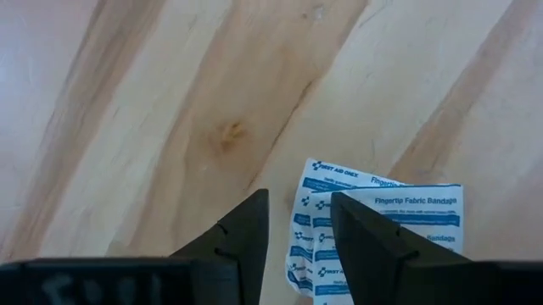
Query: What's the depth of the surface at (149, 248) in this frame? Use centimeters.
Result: 12.5
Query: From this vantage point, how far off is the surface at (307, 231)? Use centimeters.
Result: 11.5
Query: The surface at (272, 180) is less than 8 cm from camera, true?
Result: No.
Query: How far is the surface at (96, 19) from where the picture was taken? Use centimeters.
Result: 10.3
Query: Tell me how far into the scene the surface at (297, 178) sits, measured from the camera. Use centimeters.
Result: 11.5
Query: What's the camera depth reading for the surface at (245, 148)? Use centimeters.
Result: 11.3
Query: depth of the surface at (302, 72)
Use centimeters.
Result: 10.5
